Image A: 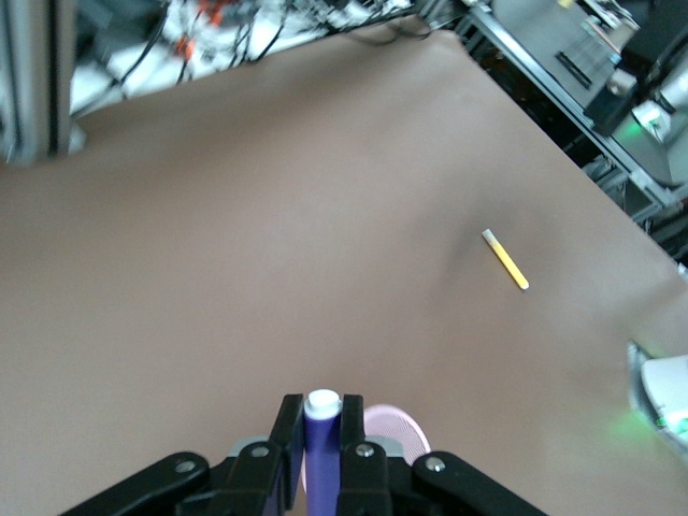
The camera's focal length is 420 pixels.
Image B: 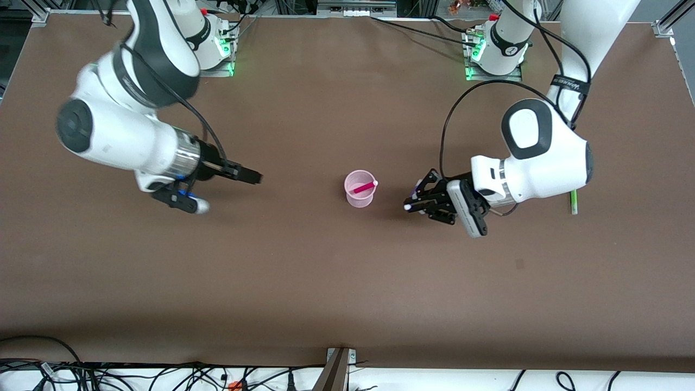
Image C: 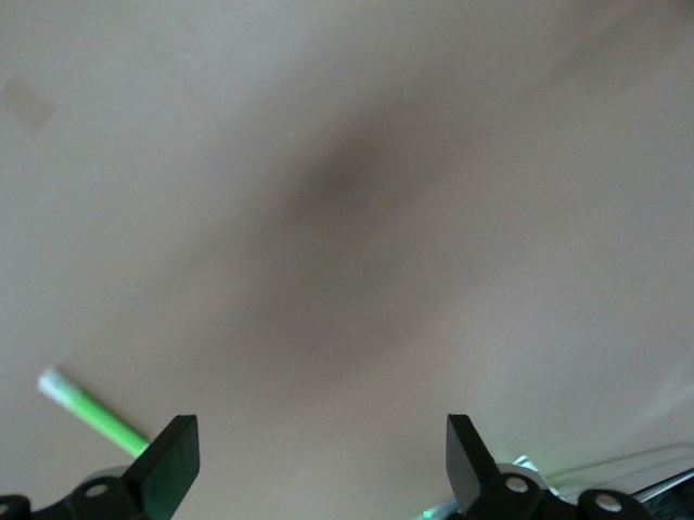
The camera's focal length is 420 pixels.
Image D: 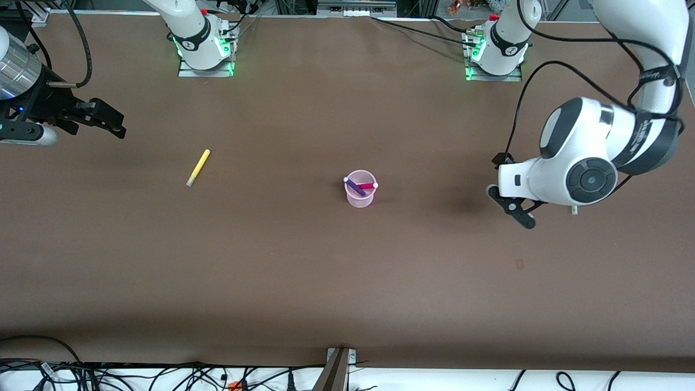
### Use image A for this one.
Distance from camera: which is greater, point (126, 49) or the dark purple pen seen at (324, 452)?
point (126, 49)

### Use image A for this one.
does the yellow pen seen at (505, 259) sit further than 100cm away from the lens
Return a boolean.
false

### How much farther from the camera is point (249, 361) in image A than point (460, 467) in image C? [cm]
30.4cm

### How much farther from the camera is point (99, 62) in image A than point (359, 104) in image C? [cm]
20.4cm

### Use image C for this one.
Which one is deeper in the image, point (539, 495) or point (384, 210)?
point (384, 210)

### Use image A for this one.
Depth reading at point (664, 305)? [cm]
109.3cm

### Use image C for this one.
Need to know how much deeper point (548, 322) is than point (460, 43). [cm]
13.9cm

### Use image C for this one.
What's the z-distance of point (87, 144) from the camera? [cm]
30.9cm

